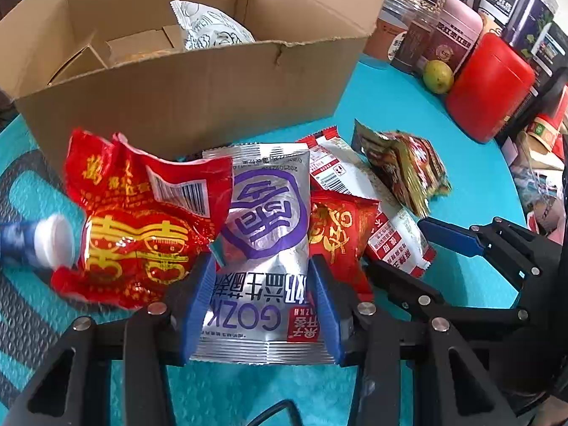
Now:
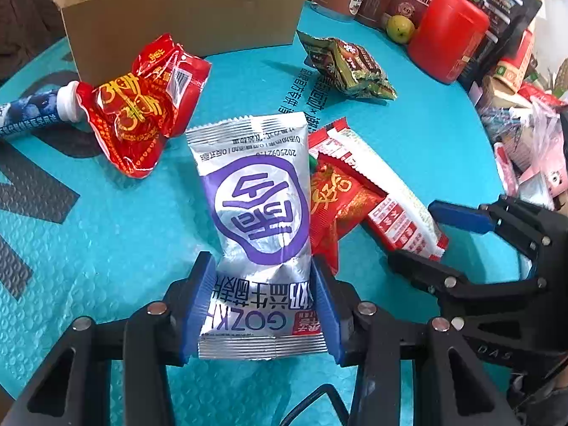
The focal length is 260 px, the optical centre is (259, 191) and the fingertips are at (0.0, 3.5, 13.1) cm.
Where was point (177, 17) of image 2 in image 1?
[196, 93]
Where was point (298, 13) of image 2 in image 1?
[348, 79]
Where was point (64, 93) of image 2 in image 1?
[42, 233]
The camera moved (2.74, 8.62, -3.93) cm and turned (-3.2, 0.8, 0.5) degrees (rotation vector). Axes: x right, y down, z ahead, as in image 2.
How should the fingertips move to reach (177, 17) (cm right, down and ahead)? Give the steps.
Same point in image 1: (196, 93)
Lens distortion: too large to triangulate
Estimated depth: about 17.2 cm
Right of the camera: about -6.8 cm
Down from the camera: about -14.5 cm
From the fingertips = (right, down, depth) - fingertips = (-6.8, -14.5, 17.2) - (0.0, 3.5, 13.1) = (-6.8, -18.0, 4.1) cm
Between the fingers? no
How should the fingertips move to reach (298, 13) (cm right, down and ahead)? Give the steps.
Same point in image 1: (348, 79)
Lens distortion: too large to triangulate
Estimated depth: about 22.8 cm
Right of the camera: about 4.3 cm
Down from the camera: about -19.1 cm
From the fingertips = (right, down, depth) - fingertips = (4.3, -19.1, 22.8) - (0.0, 3.5, 13.1) = (4.3, -22.6, 9.7) cm
Between the fingers? no
